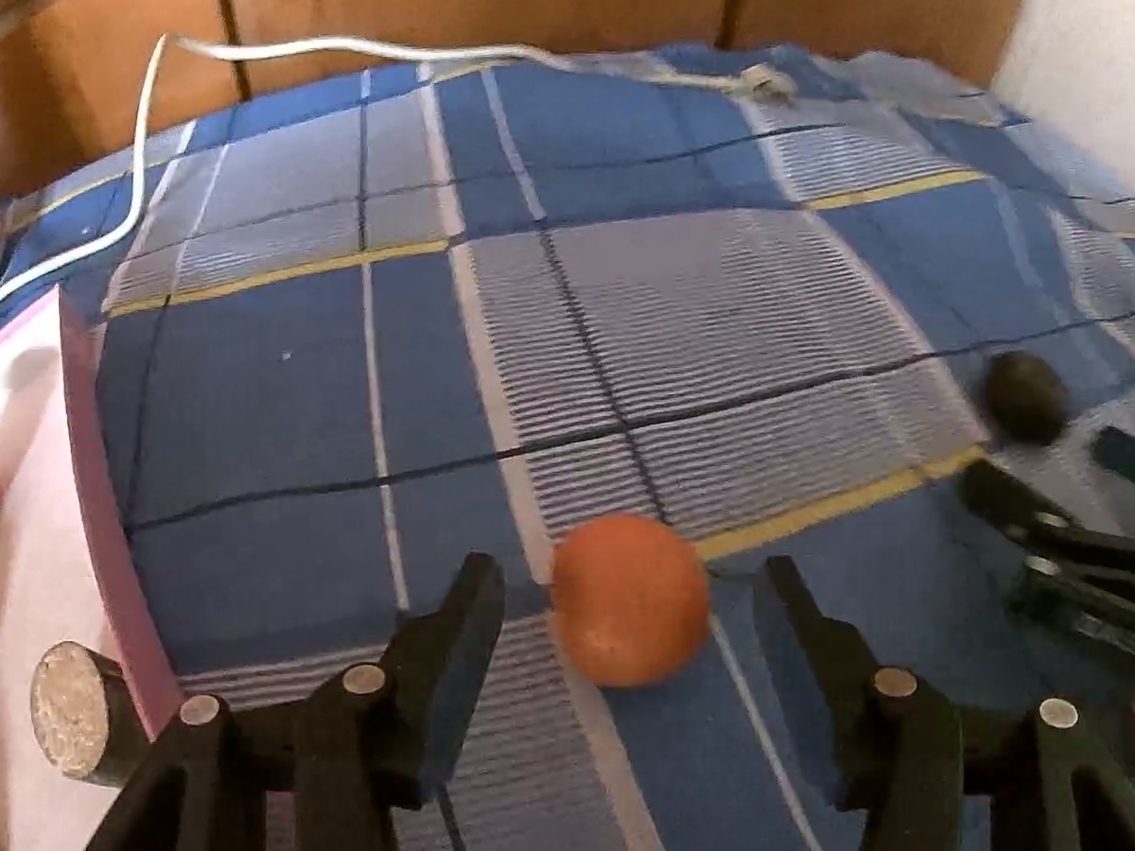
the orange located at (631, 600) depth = 12 centimeters.
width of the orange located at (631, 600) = 3 centimeters.
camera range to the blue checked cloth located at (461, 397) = 18 centimeters.
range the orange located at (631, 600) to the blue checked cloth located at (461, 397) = 10 centimeters.
